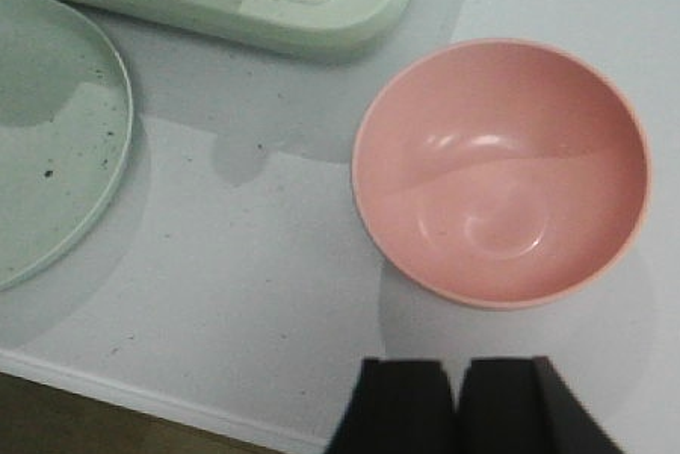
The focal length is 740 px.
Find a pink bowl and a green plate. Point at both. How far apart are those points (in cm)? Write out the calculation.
Pink bowl: pixel (502, 155), depth ~ 39.0 cm
Green plate: pixel (49, 111), depth ~ 40.7 cm
Offset in the image plane ~ 24.6 cm
Depth offset = 40.7 - 39.0 = 1.7 cm
Distance = sqrt(offset in the image plane**2 + depth offset**2) = sqrt(24.6**2 + 1.7**2) = 24.7 cm
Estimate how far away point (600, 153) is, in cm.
37.2
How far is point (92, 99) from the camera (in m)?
0.409
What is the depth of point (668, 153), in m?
0.403
